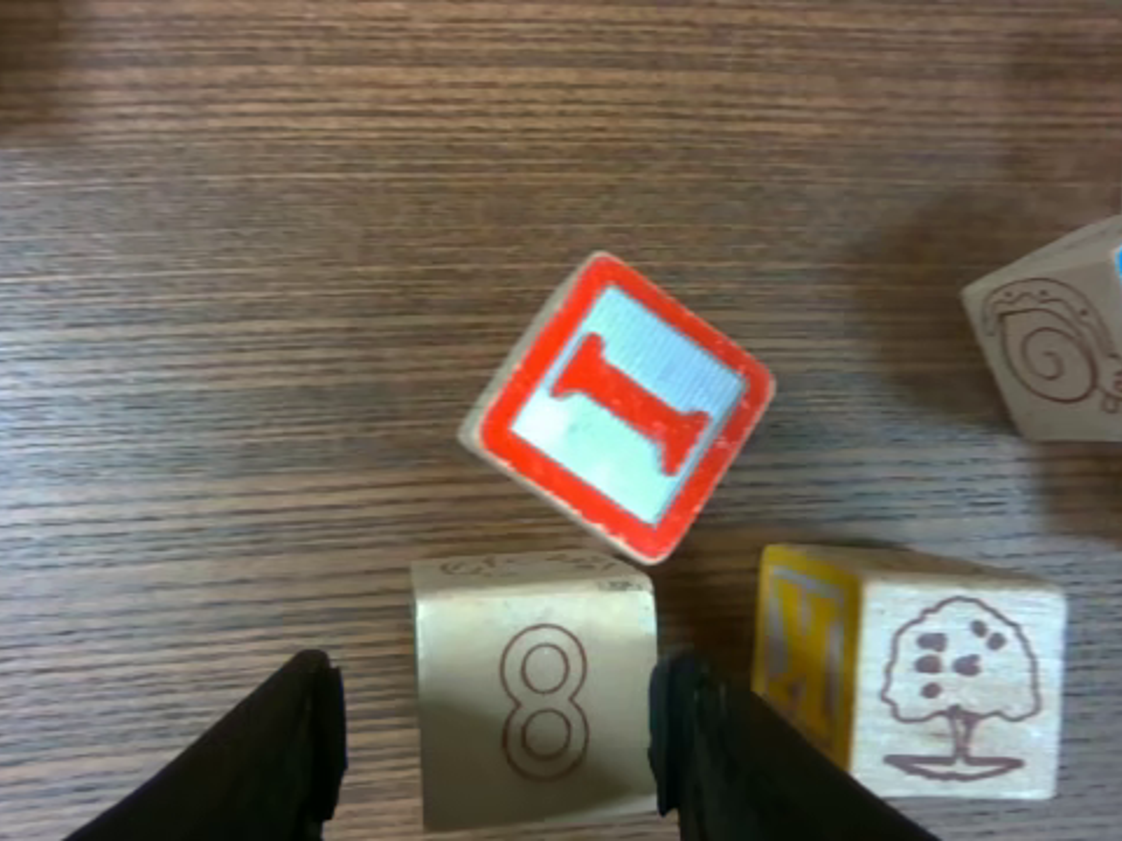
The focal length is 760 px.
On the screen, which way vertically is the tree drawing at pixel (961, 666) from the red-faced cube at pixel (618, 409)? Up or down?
down
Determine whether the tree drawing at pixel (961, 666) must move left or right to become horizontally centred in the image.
left
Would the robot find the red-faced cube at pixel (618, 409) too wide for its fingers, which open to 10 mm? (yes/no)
Yes
